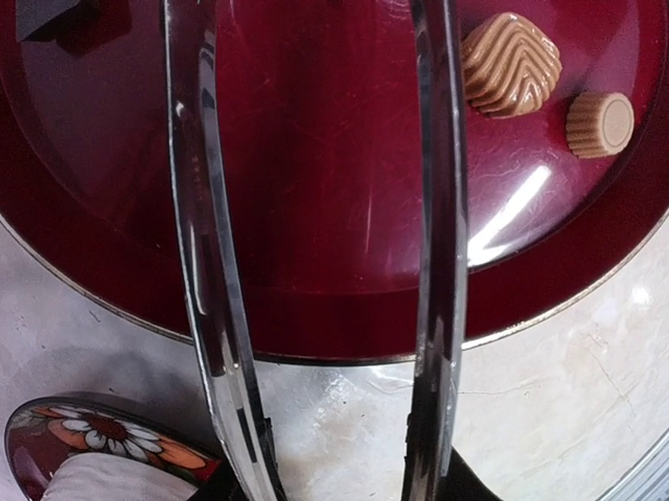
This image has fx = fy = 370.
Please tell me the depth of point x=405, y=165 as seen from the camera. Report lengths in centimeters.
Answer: 10.2 cm.
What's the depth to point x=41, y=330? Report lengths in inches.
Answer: 4.5 in.
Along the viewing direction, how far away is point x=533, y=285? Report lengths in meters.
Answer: 0.097 m.
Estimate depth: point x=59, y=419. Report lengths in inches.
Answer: 4.3 in.
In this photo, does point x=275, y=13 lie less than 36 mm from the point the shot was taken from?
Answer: No.
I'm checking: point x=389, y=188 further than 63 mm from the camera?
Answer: Yes.
